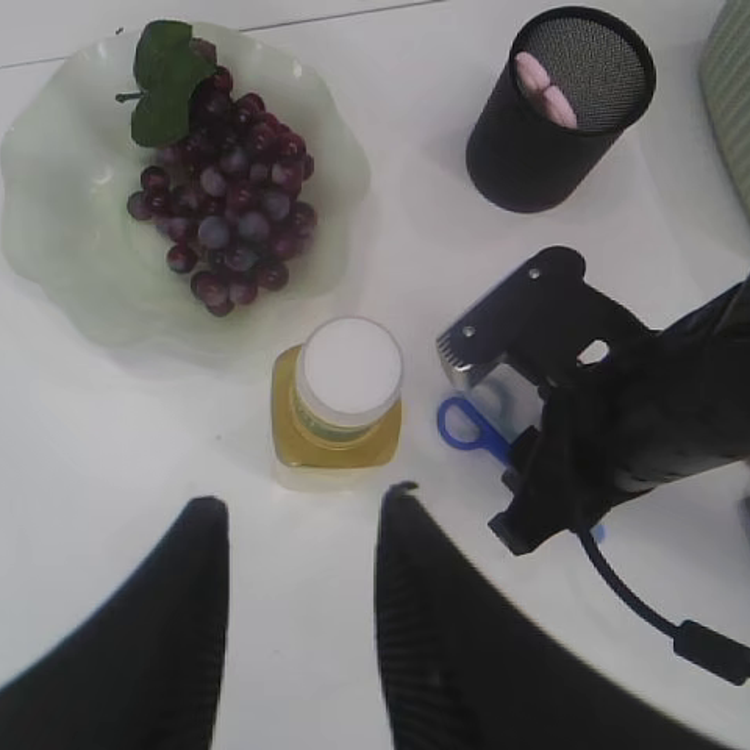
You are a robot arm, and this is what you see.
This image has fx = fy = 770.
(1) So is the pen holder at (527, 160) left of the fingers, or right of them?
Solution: right
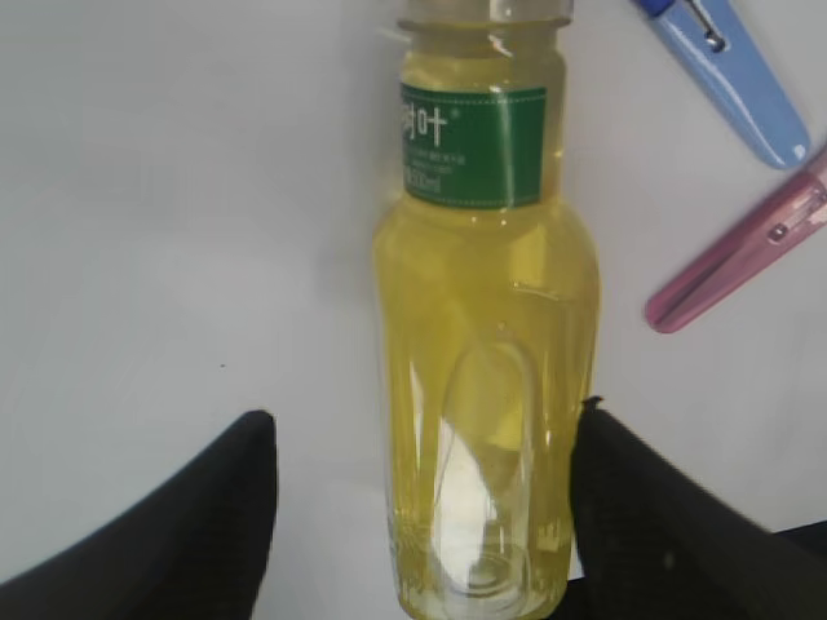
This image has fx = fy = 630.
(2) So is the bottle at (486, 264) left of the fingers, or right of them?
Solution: right
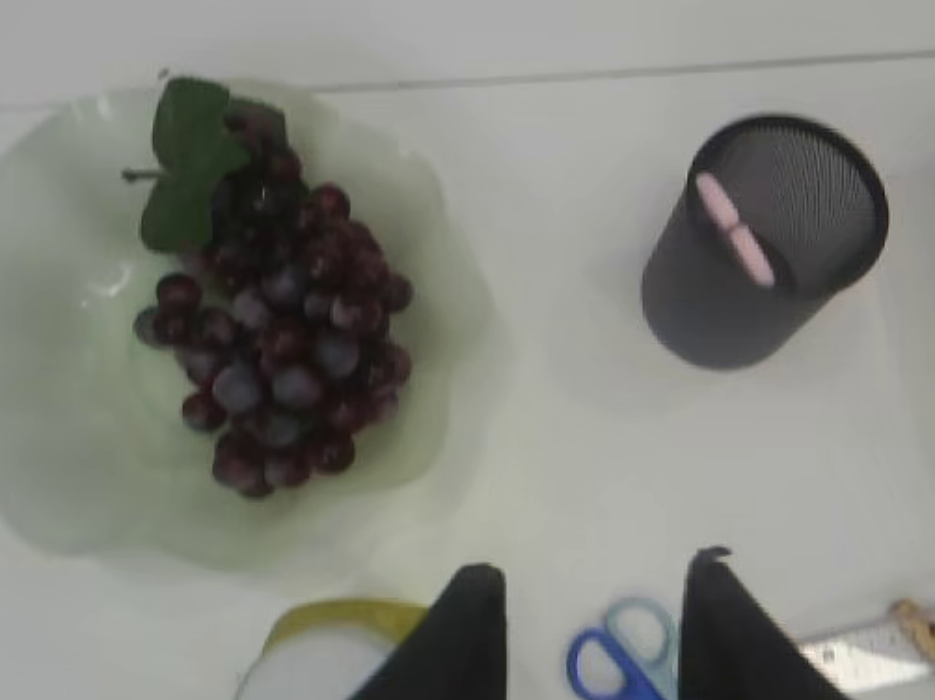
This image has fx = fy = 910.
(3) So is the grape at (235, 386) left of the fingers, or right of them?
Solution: left
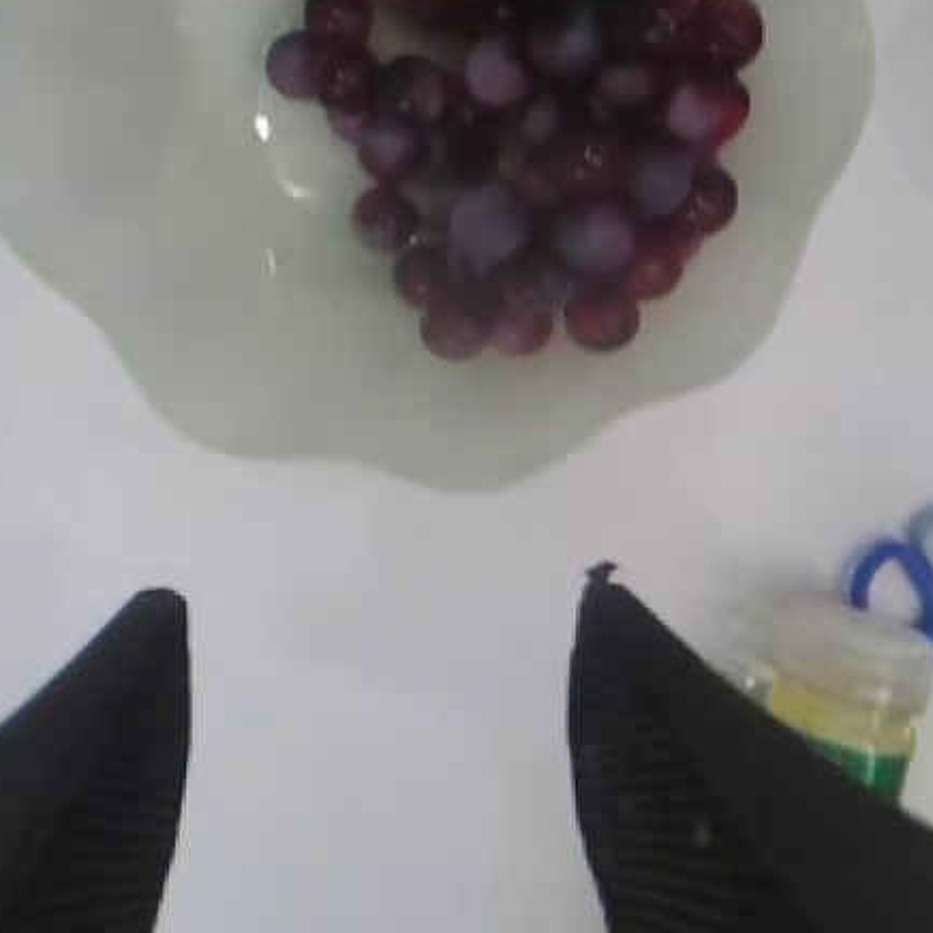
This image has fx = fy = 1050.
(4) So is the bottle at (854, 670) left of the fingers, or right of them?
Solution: right
